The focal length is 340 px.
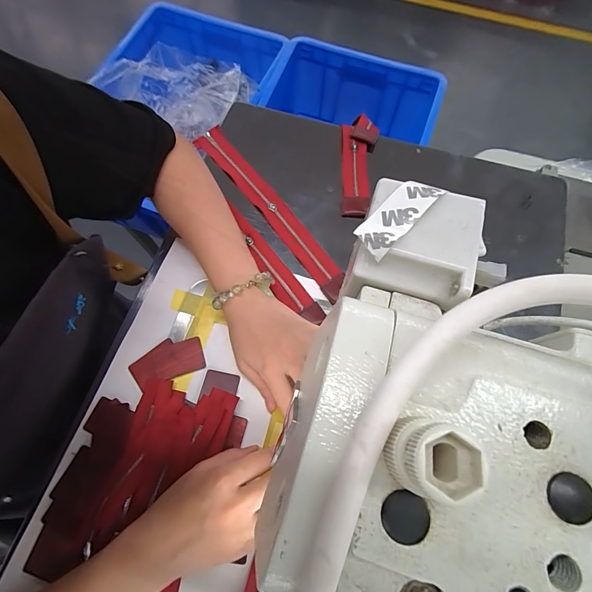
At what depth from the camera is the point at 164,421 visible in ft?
1.093

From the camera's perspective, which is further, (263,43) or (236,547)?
(263,43)

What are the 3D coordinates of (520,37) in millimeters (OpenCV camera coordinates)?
(1097, -1262, 1668)

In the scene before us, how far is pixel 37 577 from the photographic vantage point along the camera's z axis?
302 millimetres

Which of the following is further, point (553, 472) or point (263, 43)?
point (263, 43)

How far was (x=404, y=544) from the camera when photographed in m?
0.089

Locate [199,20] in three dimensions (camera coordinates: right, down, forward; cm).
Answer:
(-23.6, -67.6, 83.7)

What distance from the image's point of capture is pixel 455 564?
8.7 centimetres

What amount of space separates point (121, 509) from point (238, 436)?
0.119 metres

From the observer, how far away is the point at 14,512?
0.428 m

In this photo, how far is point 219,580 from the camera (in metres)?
0.301

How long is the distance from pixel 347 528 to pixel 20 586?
0.382m

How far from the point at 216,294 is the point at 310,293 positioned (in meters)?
0.106

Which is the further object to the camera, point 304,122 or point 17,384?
point 304,122

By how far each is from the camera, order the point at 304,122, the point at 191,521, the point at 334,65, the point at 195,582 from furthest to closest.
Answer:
the point at 334,65 > the point at 304,122 > the point at 195,582 > the point at 191,521

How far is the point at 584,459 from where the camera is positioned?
95 mm

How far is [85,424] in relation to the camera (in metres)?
0.347

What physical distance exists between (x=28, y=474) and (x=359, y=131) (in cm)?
56.9

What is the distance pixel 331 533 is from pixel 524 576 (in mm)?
51

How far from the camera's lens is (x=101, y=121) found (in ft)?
0.951

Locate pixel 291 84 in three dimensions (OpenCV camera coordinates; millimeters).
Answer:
(-12, -556, 897)

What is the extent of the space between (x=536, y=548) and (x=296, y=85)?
1018 mm

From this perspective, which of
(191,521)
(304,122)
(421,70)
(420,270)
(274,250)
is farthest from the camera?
(421,70)
